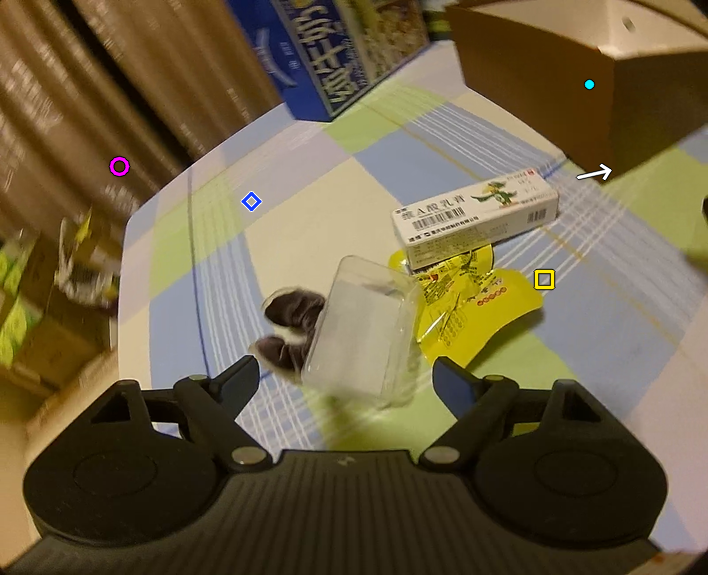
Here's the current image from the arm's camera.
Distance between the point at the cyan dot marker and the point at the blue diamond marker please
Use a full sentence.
From the point at the cyan dot marker to the point at the blue diamond marker it is 36.6 centimetres.
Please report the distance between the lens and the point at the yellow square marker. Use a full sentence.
Seen from the camera, the point at the yellow square marker lies at a depth of 19.7 centimetres.
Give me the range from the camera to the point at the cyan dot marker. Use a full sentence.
From where the picture was taken, the point at the cyan dot marker is about 16.3 centimetres away.
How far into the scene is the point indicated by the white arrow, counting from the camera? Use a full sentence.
From where the picture was taken, the point indicated by the white arrow is about 20.1 centimetres away.
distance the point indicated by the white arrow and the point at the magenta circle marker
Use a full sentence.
The 3D distance between the point indicated by the white arrow and the point at the magenta circle marker comes to 160.9 centimetres.
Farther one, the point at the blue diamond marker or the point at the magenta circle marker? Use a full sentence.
Given the point at the blue diamond marker and the point at the magenta circle marker, the farther one from the lens is the point at the magenta circle marker.
